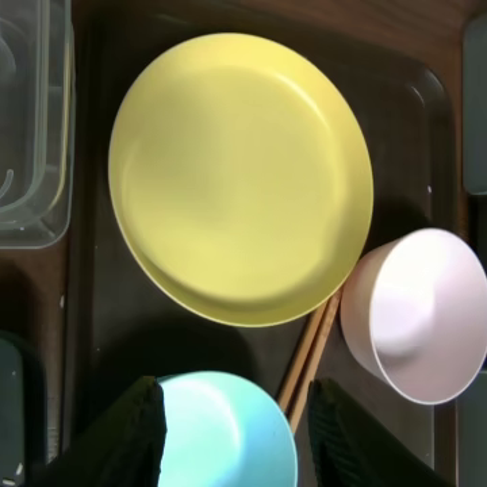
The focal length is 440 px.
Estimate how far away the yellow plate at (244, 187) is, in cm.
27.5
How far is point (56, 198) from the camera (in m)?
0.24
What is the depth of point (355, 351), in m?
0.30
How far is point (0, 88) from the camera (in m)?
0.23
